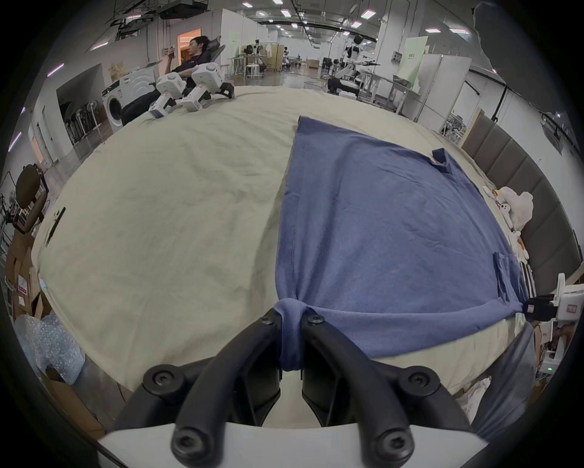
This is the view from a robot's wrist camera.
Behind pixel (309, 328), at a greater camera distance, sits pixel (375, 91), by 245 cm.
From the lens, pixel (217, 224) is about 19 cm away.
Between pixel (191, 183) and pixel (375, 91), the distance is 419 cm.
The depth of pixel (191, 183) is 22 cm.
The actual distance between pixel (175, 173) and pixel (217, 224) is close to 15 cm.
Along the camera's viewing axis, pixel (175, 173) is 23 cm out.
